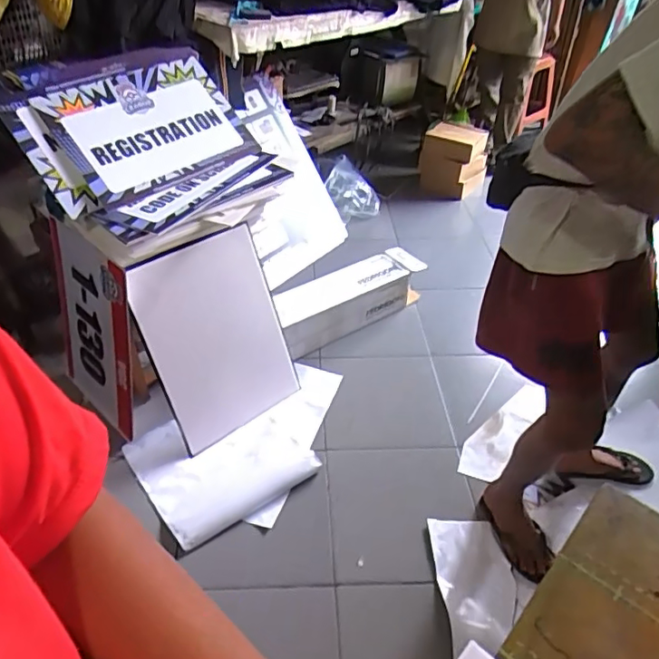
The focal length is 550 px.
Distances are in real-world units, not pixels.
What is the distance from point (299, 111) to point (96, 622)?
2.67 meters

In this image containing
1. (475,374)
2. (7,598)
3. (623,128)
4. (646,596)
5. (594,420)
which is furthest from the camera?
(475,374)

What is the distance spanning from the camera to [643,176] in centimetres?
67.7

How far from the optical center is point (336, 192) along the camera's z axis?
8.595ft

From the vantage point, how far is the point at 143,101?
1.64 metres

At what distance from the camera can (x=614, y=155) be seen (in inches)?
26.02

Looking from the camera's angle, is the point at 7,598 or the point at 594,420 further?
the point at 594,420

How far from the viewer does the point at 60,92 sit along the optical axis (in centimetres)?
150.7

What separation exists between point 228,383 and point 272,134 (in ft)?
3.88

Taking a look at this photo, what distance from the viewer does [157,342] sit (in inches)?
59.43

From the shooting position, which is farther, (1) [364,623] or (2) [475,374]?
(2) [475,374]

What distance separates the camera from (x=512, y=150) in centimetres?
98.3

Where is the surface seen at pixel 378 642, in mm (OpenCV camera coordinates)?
(112, 732, 1333)

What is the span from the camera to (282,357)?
171.5 centimetres

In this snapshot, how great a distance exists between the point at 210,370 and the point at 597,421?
100.4 cm

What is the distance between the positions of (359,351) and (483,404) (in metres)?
0.46

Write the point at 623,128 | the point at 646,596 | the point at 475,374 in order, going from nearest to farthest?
the point at 646,596, the point at 623,128, the point at 475,374

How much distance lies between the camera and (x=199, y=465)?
1.60 metres

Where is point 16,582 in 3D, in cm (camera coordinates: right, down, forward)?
(-14.5, 11.7, 25.4)

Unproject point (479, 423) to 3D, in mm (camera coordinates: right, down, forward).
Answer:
(466, 294, 1771)

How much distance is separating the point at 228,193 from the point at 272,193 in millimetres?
128

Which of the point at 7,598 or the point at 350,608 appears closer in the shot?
the point at 7,598

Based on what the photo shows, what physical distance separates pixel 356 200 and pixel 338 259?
415mm
